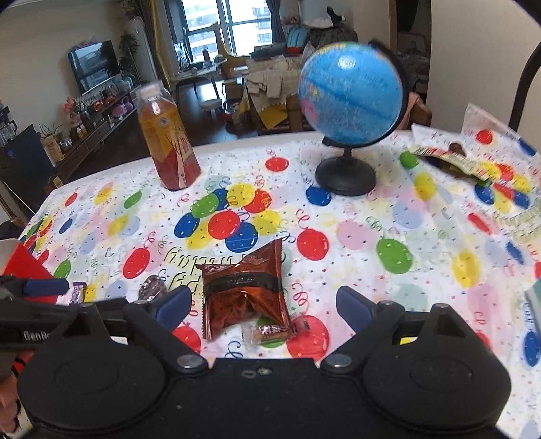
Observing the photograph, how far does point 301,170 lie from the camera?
0.40 m

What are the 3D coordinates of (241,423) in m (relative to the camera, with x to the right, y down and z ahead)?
(-0.005, 0.037, 0.038)

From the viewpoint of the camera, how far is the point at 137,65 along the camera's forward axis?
10.702ft

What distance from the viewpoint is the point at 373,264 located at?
0.855ft

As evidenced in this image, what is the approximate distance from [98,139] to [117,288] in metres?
3.09

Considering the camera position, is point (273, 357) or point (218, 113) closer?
point (273, 357)

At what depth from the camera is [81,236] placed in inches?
14.56

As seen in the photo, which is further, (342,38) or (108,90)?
(108,90)

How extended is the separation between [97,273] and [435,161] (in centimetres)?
59.0

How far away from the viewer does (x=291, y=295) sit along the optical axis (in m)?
0.25

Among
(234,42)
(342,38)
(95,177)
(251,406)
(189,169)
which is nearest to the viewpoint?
(251,406)

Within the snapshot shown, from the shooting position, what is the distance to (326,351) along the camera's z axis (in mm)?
207

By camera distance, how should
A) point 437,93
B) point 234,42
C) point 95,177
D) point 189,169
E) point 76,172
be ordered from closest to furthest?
point 189,169 < point 95,177 < point 437,93 < point 76,172 < point 234,42

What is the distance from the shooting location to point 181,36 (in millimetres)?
3501

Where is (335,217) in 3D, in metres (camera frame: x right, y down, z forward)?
(0.090, -0.016, 0.317)

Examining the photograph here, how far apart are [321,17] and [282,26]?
2.65 meters

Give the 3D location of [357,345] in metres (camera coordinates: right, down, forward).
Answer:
(0.026, 0.033, 0.063)

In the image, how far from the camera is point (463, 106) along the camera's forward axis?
23.24 inches

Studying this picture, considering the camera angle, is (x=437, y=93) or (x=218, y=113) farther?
(x=218, y=113)

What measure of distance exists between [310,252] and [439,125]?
0.91m

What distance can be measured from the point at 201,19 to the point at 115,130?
2607 millimetres

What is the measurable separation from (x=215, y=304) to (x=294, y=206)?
0.18m

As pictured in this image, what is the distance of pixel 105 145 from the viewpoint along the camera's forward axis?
268.0 centimetres
